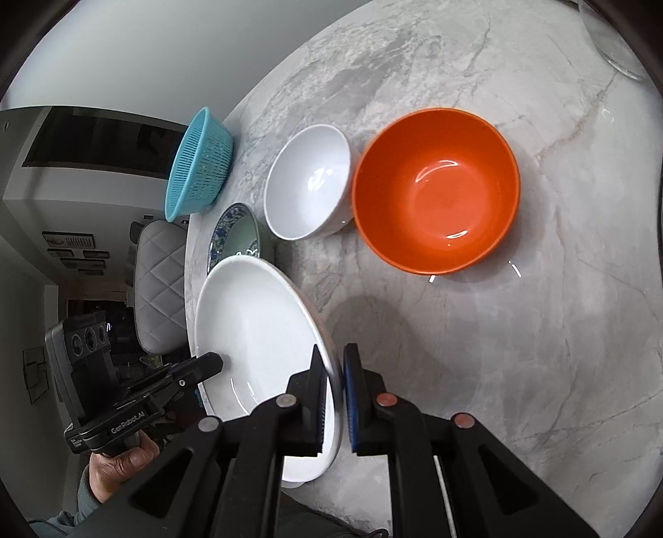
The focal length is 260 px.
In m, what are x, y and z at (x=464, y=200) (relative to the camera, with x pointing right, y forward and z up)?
(0.092, 0.153, 0.060)

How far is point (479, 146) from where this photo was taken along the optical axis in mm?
122

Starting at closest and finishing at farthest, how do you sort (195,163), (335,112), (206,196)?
(335,112)
(195,163)
(206,196)

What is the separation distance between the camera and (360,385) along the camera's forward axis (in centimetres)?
8.6

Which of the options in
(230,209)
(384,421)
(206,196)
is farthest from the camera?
(206,196)

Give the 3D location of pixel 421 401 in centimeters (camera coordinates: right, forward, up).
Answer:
(7.1, 17.9, -9.2)

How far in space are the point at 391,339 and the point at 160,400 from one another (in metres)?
0.189

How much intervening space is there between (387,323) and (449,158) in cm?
14.0

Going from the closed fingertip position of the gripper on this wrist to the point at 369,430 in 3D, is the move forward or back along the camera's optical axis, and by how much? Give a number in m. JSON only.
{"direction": "back", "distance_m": 0.063}

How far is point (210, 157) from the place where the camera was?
0.368m

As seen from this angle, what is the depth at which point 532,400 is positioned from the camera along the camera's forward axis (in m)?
0.121

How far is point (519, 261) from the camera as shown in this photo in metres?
0.136

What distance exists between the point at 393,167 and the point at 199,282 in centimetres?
48.5

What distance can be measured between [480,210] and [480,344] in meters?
0.093

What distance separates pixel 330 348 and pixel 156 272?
892mm

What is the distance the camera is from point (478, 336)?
154 millimetres

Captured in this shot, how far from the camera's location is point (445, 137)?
140mm

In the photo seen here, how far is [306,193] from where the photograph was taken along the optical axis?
0.838 ft

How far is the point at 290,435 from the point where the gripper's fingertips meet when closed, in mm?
65

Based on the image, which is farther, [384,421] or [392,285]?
[392,285]

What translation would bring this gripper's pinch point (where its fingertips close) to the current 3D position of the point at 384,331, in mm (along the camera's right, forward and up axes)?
(42, 77, -1)

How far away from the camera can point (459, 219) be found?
157 mm

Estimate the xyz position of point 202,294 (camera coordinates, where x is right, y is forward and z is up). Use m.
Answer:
(-0.097, 0.171, -0.006)

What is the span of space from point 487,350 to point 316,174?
22.6cm

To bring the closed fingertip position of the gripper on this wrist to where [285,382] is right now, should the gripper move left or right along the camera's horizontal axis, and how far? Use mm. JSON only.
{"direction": "left", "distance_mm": 33}

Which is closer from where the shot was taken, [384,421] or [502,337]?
[384,421]
